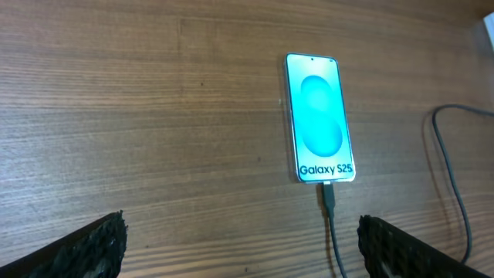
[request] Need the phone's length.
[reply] At full length, the phone measures close to 146 mm.
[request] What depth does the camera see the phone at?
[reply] Measured from the camera, the phone is 266 mm away.
